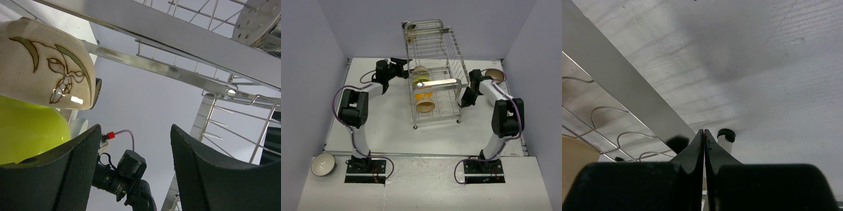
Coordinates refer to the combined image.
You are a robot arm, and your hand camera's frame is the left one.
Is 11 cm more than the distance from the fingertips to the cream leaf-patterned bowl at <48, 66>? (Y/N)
Y

